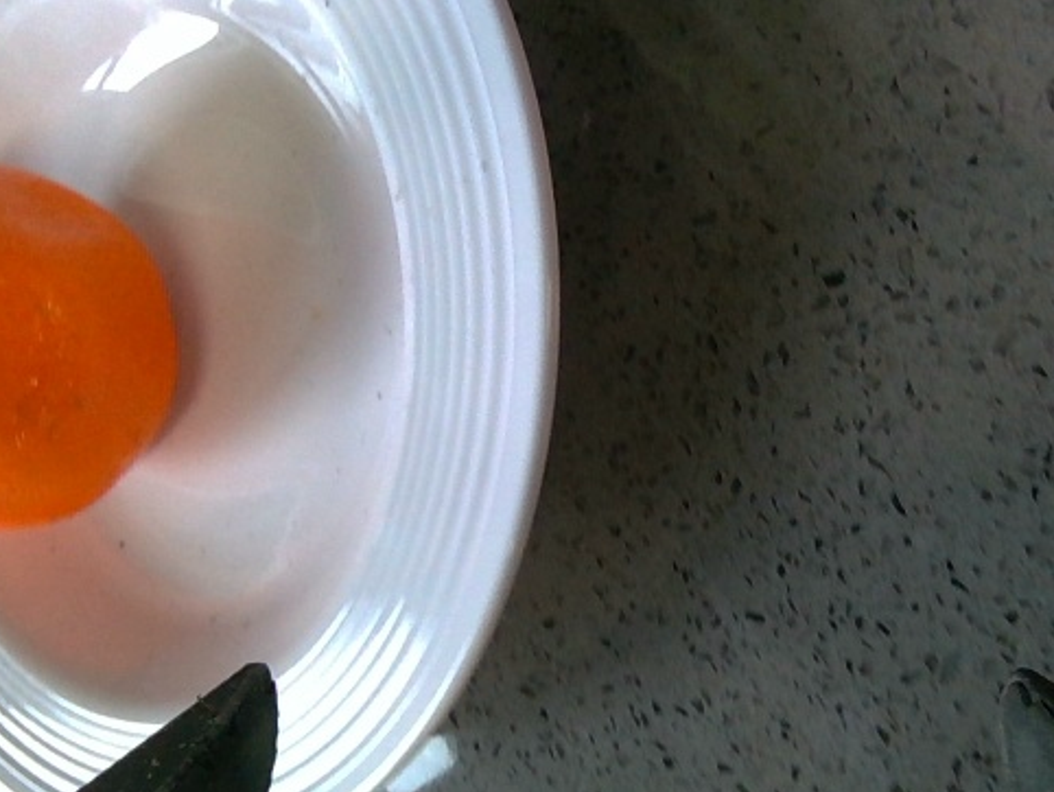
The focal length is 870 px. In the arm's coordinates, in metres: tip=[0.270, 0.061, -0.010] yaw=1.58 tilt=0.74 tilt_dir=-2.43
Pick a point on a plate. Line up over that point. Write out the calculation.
Plate: at (315, 136)
Going straight down, the gripper lands at: (775, 636)
Error right in the picture: about -0.087 m
Error up in the picture: about 0.095 m
Picture right, in the arm's axes = (cos(yaw), sin(yaw)) = (cos(1.58), sin(1.58)) = (-0.009, 1.000)
Picture up, in the arm's axes = (-sin(yaw), cos(yaw)) = (-1.000, -0.009)
Move = error right * picture right + error up * picture up = -0.087 * (-0.009, 1.000) + 0.095 * (-1.000, -0.009) = (-0.094, -0.088) m
Goal = tip + move = (0.270, 0.061) + (-0.094, -0.088) = (0.176, -0.027) m
Length of the move = sqrt((-0.094)^2 + (-0.088)^2) = 0.129 m
Lined up already (within 0.02 m)? 0.129 >= 0.02, so no
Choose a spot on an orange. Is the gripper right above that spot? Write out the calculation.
Orange: at (20, 322)
Going straight down, the gripper lands at: (775, 636)
Error right in the picture: about -0.120 m
Error up in the picture: about 0.053 m
Picture right, in the arm's axes = (cos(yaw), sin(yaw)) = (cos(1.58), sin(1.58)) = (-0.009, 1.000)
Picture up, in the arm's axes = (-sin(yaw), cos(yaw)) = (-1.000, -0.009)
Move = error right * picture right + error up * picture up = -0.120 * (-0.009, 1.000) + 0.053 * (-1.000, -0.009) = (-0.052, -0.120) m
Goal = tip + move = (0.270, 0.061) + (-0.052, -0.120) = (0.218, -0.059) m
Length of the move = sqrt((-0.052)^2 + (-0.120)^2) = 0.131 m
Lined up (within 0.02 m)? 0.131 >= 0.02, so no
